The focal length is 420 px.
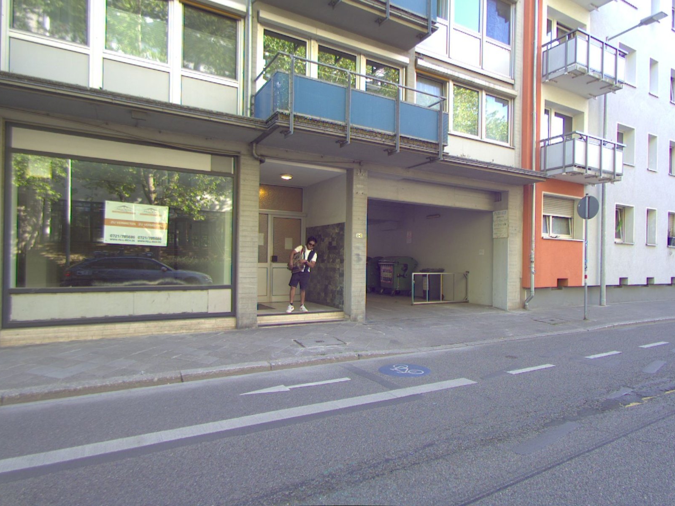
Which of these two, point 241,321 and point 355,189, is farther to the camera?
point 355,189

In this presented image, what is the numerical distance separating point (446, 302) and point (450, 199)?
9.87 feet

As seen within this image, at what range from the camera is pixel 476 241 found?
13125 mm

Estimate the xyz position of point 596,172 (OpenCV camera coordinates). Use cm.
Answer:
(760, -228, 1195)

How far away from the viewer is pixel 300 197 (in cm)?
1155

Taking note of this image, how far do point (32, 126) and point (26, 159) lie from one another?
1.96 feet

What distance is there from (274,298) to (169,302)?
12.2ft

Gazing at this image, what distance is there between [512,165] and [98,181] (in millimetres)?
11469

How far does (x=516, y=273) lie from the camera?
12.2m

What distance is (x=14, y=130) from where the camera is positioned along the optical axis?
6.63 meters

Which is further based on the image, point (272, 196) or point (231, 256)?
point (272, 196)

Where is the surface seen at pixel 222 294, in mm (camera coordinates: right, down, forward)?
(-2248, 769, 8181)

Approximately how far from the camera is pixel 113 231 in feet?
24.1

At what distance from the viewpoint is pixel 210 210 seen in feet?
32.0

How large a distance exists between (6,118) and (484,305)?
11.3 metres

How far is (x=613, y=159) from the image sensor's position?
12430mm

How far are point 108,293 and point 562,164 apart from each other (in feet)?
38.0

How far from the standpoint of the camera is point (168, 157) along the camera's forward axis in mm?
7685

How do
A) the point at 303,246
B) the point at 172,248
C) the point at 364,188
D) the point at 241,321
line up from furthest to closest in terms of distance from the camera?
the point at 172,248 > the point at 364,188 > the point at 303,246 > the point at 241,321

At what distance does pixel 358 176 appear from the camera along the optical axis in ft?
31.4

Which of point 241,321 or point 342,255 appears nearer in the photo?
point 241,321

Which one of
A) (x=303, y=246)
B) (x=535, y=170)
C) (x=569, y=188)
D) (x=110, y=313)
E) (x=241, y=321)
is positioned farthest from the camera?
(x=569, y=188)

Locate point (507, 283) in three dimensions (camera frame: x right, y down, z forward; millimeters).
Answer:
(4977, 863, 11996)
